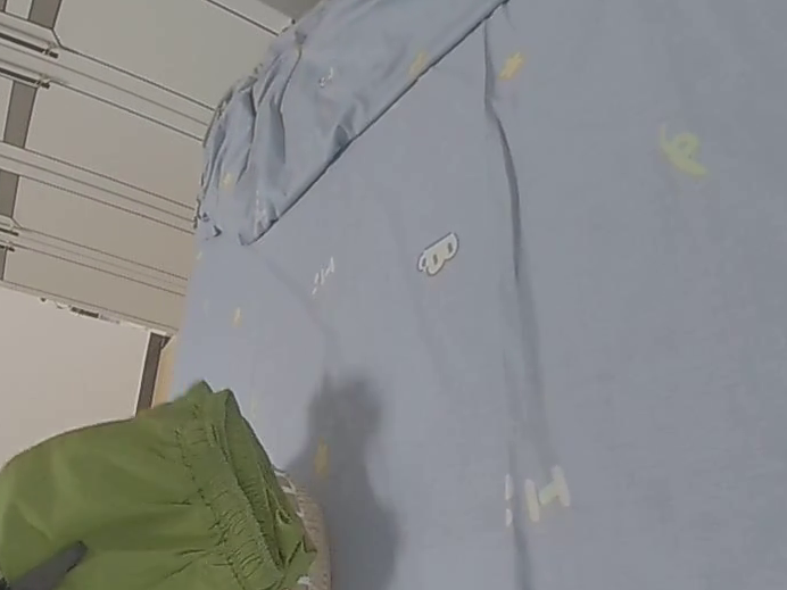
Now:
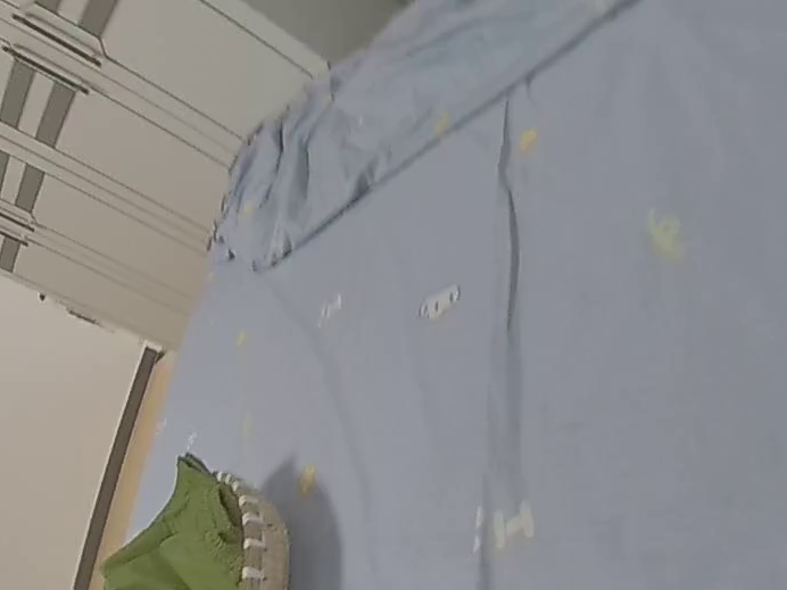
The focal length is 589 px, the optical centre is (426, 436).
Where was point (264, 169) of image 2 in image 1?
[239, 137]
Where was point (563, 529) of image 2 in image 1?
[604, 494]
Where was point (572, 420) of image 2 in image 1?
[601, 371]
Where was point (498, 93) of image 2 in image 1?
[476, 22]
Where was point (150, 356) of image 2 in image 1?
[157, 342]
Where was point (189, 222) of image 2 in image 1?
[174, 203]
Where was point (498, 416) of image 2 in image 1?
[518, 374]
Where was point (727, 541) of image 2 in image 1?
out of view
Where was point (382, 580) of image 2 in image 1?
[413, 562]
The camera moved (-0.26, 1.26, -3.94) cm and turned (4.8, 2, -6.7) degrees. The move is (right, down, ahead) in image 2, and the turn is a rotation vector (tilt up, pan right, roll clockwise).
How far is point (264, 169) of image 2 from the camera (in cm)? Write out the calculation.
In image 1: (239, 137)
Lens distortion: too large to triangulate
Estimated depth ≈ 104.2 cm
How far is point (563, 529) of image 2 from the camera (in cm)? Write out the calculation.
In image 1: (604, 494)
Lens distortion: small
Corrected for the turn = (604, 494) rotated by (-4.8, -2, 6.7) degrees = (573, 563)
Disparity in y = 563 − 529 = 34 px
Pixels from centre = 563 − 436 = 127 px
Depth = (focal length × move down − pixels from centre × move ahead) ÷ disparity = (589 × 1.26 − 127 × (-3.94)) ÷ 34 = (742.14 − (-500.38)) ÷ 34 = 1242.52 ÷ 34 = 36.5 cm
